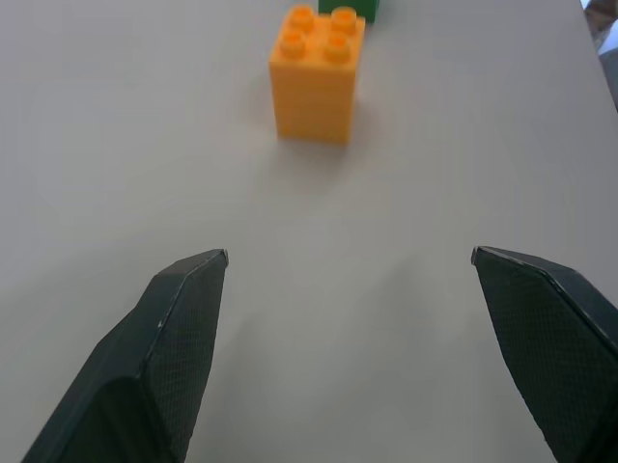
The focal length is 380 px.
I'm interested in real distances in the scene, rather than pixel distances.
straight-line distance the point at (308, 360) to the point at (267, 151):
8.5cm.
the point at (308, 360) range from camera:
10.7cm.
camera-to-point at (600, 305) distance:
6.4cm.
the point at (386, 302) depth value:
11.7cm.
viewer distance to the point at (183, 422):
6.7cm.
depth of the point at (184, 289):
7.1cm.
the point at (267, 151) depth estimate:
15.4cm.
